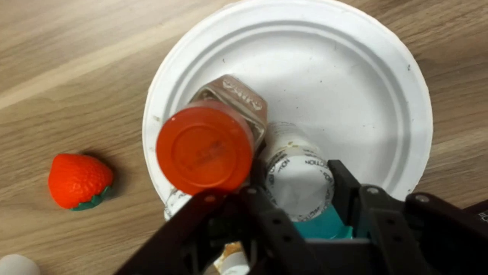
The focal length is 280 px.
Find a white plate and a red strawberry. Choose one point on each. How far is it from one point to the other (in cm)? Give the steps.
White plate: at (411, 99), depth ≈ 19.6 cm
Red strawberry: at (78, 179), depth ≈ 21.3 cm
Difference in the image plane ≈ 25.0 cm
Depth difference = 21.3 - 19.6 = 1.7 cm
Distance = √(difference in the image plane² + depth difference²) = √(25.0² + 1.7²) = 25.1 cm
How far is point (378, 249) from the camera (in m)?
0.085
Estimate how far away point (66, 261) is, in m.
0.292
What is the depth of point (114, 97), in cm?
22.7
